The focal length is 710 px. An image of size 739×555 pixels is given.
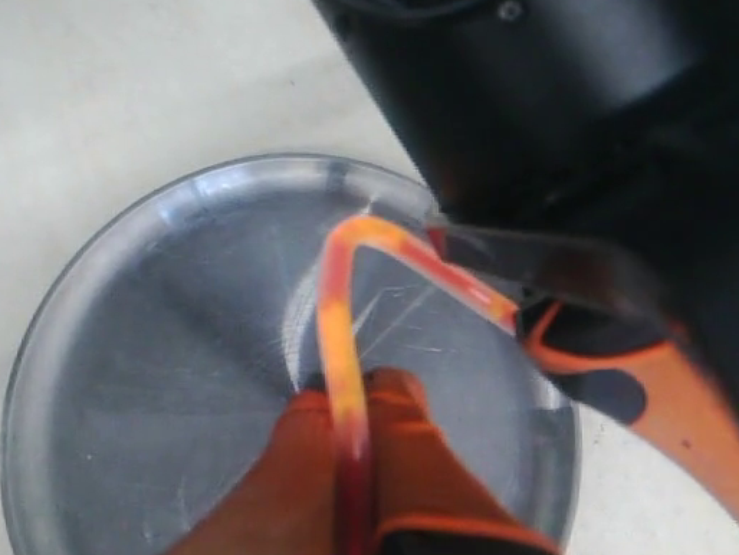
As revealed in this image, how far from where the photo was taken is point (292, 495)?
0.080 metres

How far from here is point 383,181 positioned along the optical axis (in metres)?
0.359

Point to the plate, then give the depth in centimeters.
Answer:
(147, 352), 33.0 centimeters

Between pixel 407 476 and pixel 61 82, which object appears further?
pixel 61 82

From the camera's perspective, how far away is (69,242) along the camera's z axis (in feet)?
1.121

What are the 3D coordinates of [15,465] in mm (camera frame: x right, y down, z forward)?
(-147, 78, 301)

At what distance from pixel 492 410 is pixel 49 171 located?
9.75 inches

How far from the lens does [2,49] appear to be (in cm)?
36.6

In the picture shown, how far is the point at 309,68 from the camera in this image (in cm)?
38.9

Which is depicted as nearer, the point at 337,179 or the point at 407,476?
the point at 407,476

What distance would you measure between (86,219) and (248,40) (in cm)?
13.2

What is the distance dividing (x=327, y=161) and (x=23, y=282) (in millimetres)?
154

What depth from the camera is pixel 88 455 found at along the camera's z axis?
0.314 meters

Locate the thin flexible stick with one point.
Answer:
(341, 325)

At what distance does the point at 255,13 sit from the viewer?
1.296 ft

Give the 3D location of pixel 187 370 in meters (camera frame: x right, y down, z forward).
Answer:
(-0.085, 0.043, 0.332)

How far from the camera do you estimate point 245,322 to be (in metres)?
0.342

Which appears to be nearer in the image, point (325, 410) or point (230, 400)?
point (325, 410)

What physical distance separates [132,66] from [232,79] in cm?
5.3
